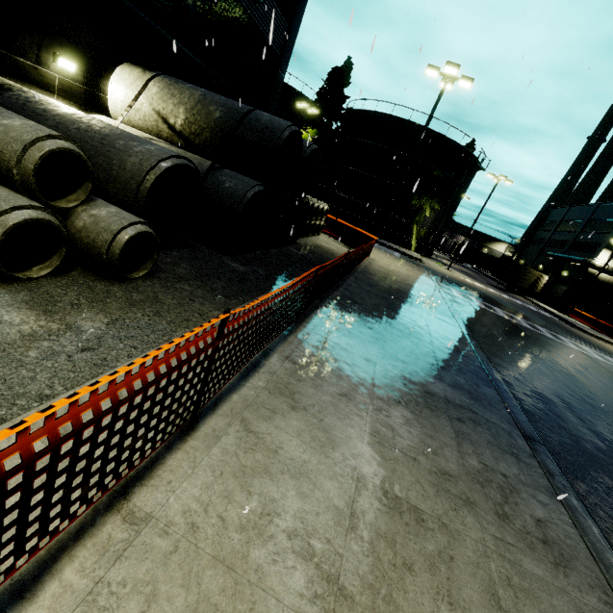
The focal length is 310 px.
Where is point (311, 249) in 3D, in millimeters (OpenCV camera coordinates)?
(215, -2479, 13506)

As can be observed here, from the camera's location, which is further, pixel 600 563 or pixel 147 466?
pixel 600 563

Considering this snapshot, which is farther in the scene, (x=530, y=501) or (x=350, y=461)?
(x=530, y=501)

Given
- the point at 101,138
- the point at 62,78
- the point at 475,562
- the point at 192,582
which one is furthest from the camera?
the point at 62,78

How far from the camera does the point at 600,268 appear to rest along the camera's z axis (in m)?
37.0

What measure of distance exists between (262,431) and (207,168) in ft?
23.6

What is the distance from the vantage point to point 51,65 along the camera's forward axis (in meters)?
8.25

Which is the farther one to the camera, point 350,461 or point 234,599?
point 350,461

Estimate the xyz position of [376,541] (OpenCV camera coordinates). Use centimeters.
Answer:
(55, 182, 239)

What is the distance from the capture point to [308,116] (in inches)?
1392

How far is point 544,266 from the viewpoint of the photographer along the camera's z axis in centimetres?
4936

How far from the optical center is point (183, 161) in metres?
6.14

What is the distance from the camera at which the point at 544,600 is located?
248 cm

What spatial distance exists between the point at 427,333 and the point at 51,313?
7.64m

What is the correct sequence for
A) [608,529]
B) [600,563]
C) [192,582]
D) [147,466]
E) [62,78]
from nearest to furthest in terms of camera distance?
[192,582] < [147,466] < [600,563] < [608,529] < [62,78]

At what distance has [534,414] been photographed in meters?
6.59

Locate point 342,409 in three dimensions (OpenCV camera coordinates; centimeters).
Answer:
(43, 125, 374)

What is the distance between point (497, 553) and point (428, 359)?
392 centimetres

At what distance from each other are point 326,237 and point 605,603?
1827 cm

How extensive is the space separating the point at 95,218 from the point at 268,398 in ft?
12.0

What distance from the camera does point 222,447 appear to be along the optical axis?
2.62 metres

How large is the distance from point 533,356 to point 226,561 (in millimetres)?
13259

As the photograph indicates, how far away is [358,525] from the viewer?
2.45 metres
